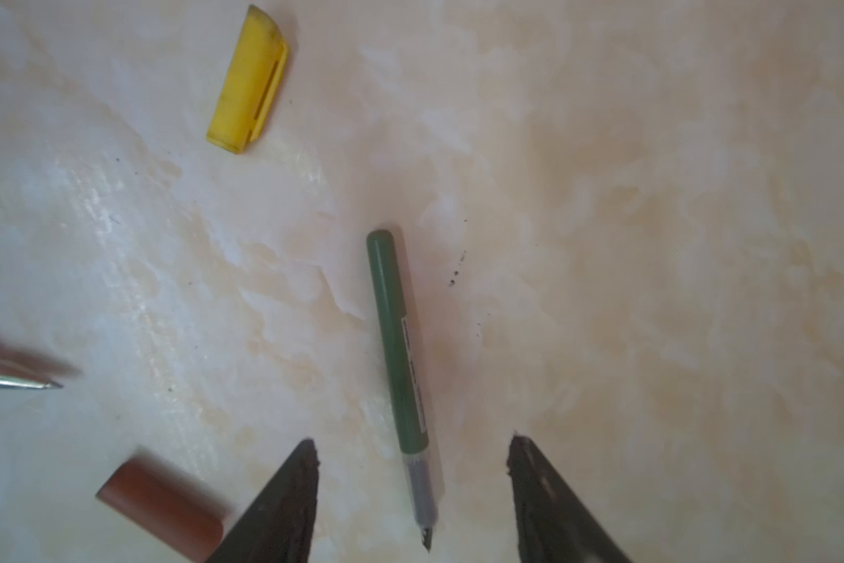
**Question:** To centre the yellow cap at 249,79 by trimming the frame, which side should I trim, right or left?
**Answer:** right

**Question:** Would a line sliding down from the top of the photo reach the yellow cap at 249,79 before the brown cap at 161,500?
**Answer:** yes

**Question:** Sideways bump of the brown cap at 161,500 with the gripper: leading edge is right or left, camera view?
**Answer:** left

